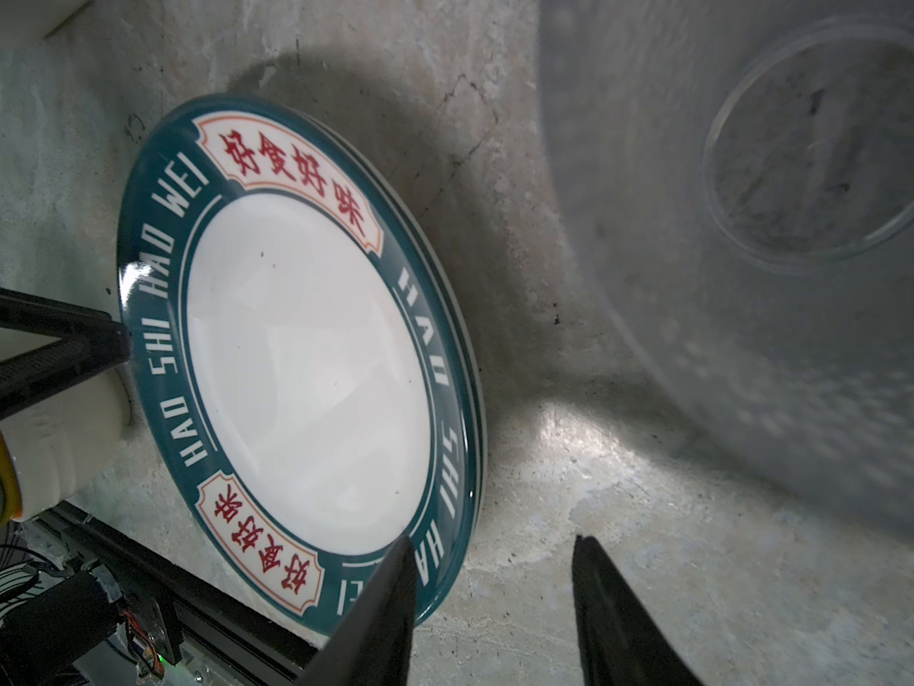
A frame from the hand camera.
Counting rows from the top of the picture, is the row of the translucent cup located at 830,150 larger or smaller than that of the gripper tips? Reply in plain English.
The row number is smaller for the translucent cup located at 830,150.
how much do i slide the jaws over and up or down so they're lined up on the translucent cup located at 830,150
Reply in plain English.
The horizontal and vertical correction to target the translucent cup located at 830,150 is 74mm to the right and 84mm up.
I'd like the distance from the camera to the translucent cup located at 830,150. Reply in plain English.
In this image, the depth of the translucent cup located at 830,150 is roughly 83mm.
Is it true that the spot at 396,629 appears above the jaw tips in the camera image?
No.
